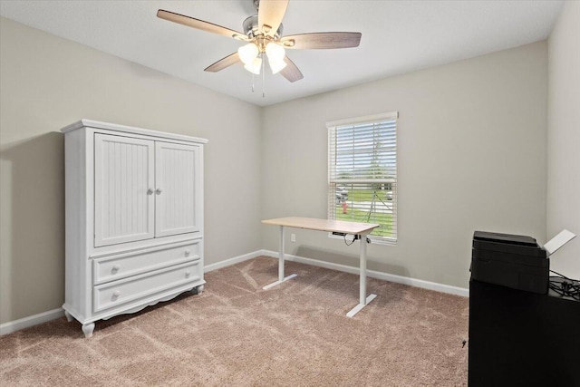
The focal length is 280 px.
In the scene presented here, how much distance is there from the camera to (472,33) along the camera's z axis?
242 centimetres

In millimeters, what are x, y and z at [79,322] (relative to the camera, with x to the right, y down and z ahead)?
(-1831, 1119, 2430)

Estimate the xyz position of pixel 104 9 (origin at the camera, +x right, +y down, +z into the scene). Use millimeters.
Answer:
(-1414, -1404, 2133)

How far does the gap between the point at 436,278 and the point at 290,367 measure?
2097mm

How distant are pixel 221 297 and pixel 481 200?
2.89 meters

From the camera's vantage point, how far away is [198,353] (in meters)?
2.01

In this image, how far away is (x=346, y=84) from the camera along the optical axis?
3.68m

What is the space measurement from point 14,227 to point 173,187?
126 cm

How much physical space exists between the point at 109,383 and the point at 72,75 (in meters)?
2.59

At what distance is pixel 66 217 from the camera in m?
2.49

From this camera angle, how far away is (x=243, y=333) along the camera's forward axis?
7.45 feet

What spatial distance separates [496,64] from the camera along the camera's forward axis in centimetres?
276

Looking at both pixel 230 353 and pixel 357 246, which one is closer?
pixel 230 353

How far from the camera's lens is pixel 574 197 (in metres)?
1.80

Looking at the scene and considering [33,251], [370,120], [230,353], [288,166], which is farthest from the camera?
[288,166]

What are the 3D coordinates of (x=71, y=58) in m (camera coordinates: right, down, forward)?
(-2.02, -1.25, 2.58)

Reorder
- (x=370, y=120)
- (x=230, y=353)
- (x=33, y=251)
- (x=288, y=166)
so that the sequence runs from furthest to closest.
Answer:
(x=288, y=166) > (x=370, y=120) > (x=33, y=251) > (x=230, y=353)

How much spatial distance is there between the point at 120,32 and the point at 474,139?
3526 millimetres

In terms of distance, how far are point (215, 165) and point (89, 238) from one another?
194cm

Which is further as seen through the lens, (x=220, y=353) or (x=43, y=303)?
(x=43, y=303)

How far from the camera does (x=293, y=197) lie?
4.35 m

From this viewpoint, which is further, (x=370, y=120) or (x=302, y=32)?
(x=370, y=120)

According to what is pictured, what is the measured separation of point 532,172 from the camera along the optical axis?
262cm
